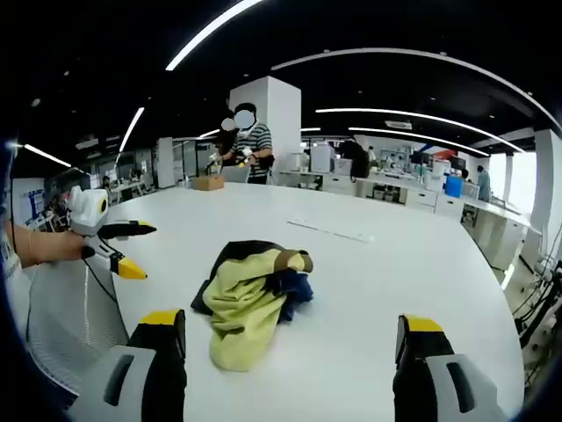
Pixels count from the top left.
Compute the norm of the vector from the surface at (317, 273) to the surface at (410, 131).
My estimate is 661.2 centimeters.

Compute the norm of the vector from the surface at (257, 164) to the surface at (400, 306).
My estimate is 167.1 centimeters.

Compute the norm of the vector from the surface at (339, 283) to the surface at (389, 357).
My estimate is 18.2 centimeters.

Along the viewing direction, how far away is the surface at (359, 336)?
I'd say 22.1 centimeters.

